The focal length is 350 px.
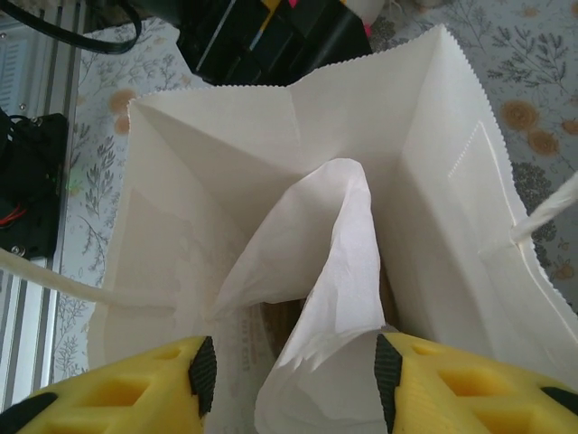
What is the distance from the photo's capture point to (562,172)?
0.37m

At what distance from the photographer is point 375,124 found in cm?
14.3

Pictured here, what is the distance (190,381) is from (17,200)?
46.1 cm

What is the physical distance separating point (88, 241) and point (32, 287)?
8.0 centimetres

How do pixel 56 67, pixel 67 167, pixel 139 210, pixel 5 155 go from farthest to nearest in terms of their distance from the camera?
pixel 56 67, pixel 67 167, pixel 5 155, pixel 139 210

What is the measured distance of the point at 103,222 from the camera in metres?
0.42

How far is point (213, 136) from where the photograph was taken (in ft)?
0.45

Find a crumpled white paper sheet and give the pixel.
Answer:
(334,272)

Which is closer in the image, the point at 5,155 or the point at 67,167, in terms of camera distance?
the point at 5,155

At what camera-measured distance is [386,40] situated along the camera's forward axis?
0.46m

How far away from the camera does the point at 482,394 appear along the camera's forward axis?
0.223 ft

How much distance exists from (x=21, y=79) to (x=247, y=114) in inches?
22.27

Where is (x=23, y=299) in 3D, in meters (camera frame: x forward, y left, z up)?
(0.395, 0.304, -0.094)

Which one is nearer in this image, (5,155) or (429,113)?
(429,113)

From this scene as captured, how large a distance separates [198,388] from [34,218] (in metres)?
0.45

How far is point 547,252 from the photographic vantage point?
13.61 inches

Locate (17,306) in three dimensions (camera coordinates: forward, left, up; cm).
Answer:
(39.3, 30.9, -10.1)

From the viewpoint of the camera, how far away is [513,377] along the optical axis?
6.5 cm
